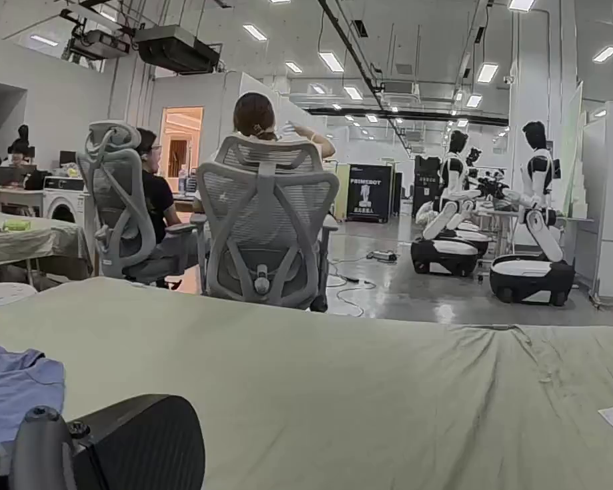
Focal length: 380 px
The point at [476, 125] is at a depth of 689.8 cm.
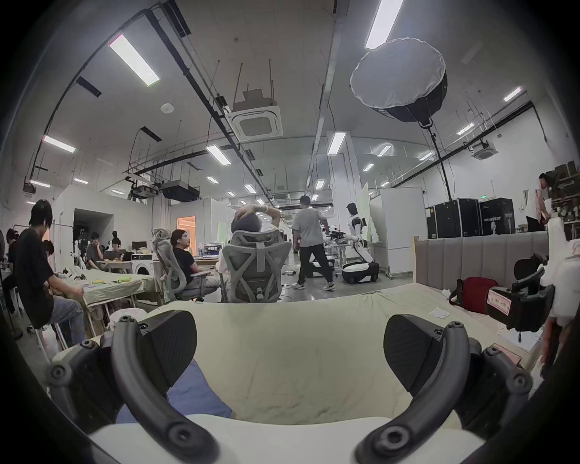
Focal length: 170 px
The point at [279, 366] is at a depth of 48.1 cm.
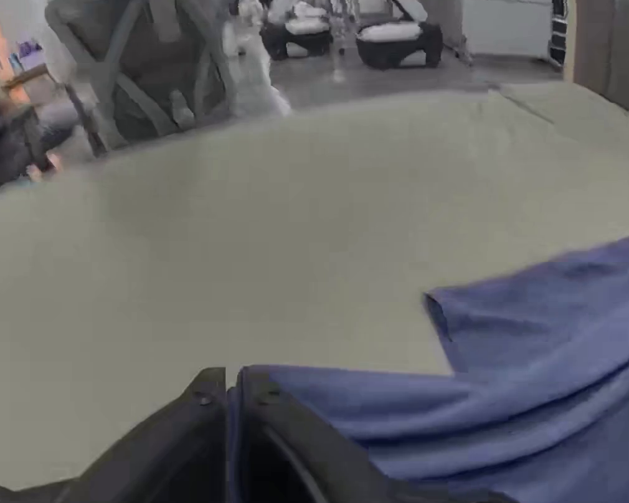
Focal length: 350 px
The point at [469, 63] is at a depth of 263.4 cm.
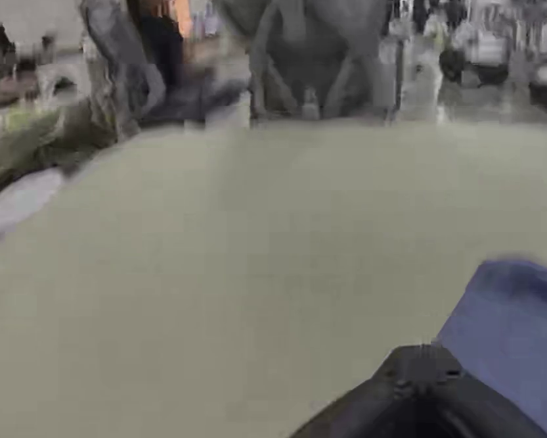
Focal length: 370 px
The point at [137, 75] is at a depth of 154.8 cm.
